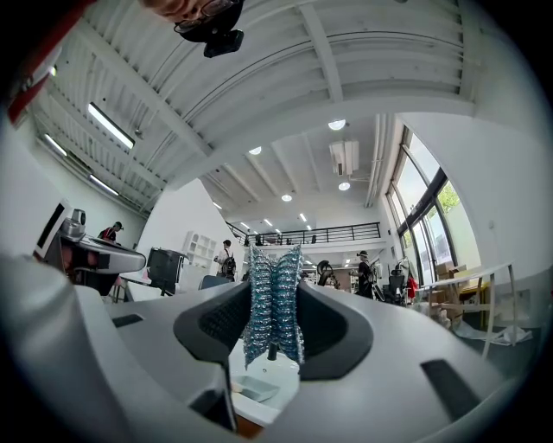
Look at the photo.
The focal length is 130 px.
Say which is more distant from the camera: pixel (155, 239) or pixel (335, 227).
Probably pixel (335, 227).
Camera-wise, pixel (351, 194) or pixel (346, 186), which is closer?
Pixel (346, 186), I think.
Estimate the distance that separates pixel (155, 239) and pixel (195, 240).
Roughly 1.3 m in a straight line.
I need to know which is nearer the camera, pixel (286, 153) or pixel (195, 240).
Looks like pixel (195, 240).
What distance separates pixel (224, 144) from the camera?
I'd say 1.7 m.
